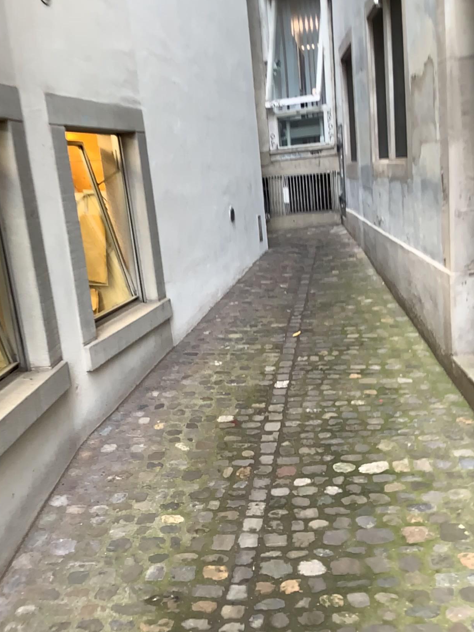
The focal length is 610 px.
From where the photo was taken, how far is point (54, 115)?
3.10 meters

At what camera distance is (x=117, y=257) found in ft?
13.9

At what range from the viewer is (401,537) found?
2334 mm

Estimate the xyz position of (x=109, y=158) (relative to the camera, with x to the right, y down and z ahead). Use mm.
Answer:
(-865, -1064, 4121)

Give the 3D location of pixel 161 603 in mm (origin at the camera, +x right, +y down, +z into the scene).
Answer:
(-263, 995, 2168)

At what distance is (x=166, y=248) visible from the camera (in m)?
4.53

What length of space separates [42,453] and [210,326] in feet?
7.20

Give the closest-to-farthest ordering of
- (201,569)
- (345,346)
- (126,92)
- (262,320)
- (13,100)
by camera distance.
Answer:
(201,569) < (13,100) < (126,92) < (345,346) < (262,320)

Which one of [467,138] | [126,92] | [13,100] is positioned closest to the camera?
[13,100]

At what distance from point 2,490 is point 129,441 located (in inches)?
36.2

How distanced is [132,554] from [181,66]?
384 cm

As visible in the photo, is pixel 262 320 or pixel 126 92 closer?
pixel 126 92

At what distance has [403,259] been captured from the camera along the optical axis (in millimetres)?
4546

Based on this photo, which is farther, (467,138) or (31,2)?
(467,138)

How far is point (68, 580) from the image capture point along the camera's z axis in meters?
2.33

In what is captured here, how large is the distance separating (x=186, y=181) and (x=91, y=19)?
1.61 m

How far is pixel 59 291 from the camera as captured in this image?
119 inches

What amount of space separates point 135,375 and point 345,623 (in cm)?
225

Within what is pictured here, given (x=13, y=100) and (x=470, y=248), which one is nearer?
(x=13, y=100)

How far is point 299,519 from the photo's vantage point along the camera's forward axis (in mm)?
2519

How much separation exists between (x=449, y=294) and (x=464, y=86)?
1117 mm

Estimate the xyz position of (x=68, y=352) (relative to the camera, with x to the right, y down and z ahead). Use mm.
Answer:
(-843, 181, 3093)

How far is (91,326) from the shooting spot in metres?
3.48
